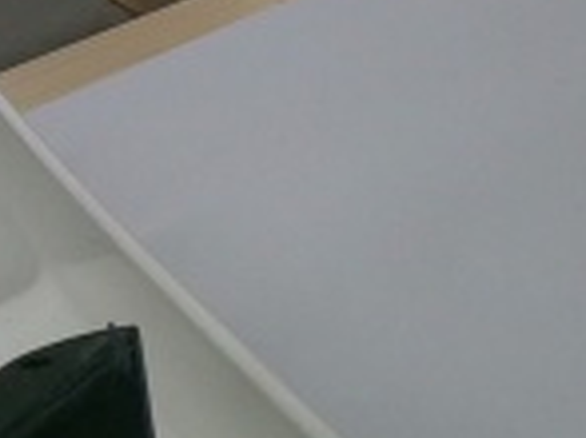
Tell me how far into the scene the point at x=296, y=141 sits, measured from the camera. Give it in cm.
36.2
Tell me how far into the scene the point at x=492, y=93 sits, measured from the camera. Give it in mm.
364
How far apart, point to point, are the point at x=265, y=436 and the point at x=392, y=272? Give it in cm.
13.7
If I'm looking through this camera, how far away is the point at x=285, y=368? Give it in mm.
261
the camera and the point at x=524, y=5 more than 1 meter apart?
Nope
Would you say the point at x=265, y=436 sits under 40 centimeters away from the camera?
Yep
